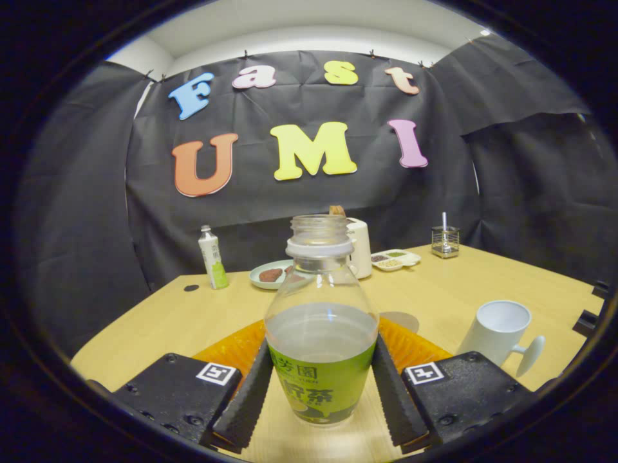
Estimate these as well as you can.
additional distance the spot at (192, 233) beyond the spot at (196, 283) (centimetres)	13
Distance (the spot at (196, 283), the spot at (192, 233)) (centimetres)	25
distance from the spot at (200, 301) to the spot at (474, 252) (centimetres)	90
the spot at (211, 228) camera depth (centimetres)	76
